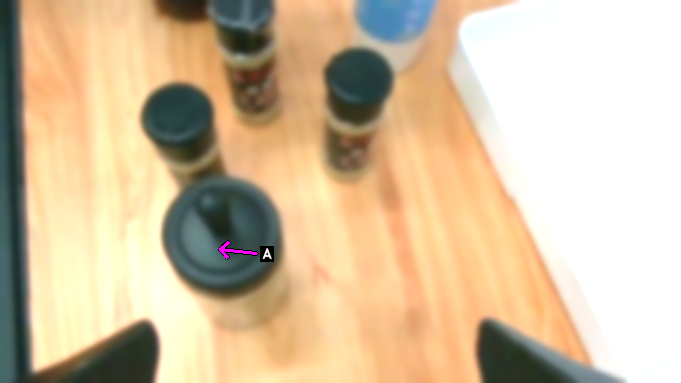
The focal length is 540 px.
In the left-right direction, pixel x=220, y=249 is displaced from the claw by 5.0 cm left.
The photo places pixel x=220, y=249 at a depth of 27.0 cm.
